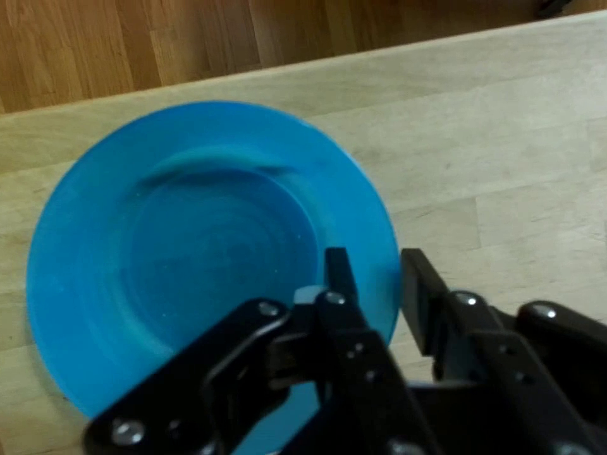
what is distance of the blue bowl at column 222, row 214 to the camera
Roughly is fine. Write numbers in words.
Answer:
Nineteen centimetres
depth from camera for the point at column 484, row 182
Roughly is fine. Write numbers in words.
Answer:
Twenty-one centimetres
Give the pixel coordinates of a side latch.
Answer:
Can't see any side latch
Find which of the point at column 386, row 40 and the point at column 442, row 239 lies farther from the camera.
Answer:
The point at column 386, row 40
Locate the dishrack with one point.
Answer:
Dishrack not visible
